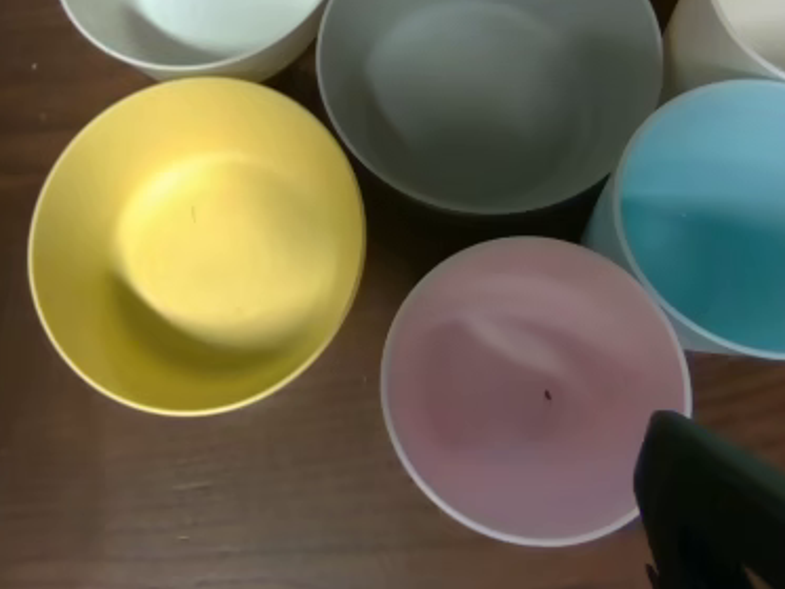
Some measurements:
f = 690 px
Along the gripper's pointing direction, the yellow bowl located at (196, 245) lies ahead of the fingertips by 0.175 m.
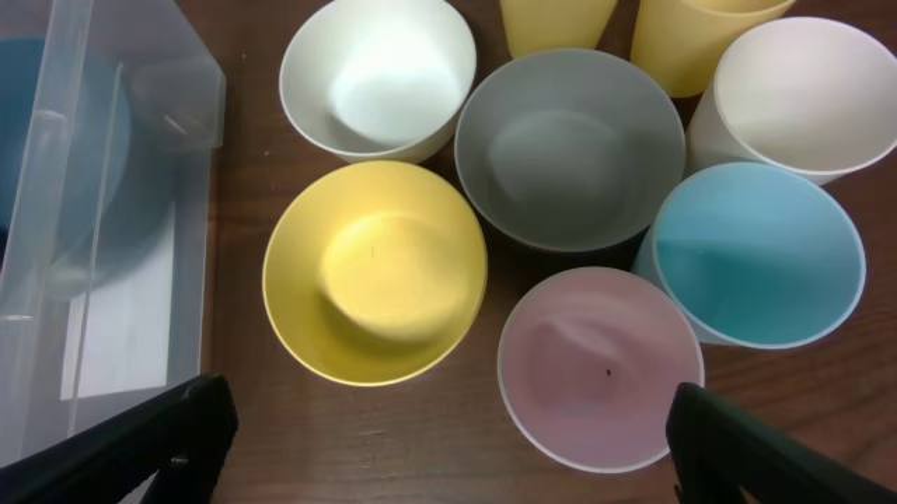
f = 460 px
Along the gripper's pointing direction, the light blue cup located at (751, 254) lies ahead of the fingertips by 0.138 m.
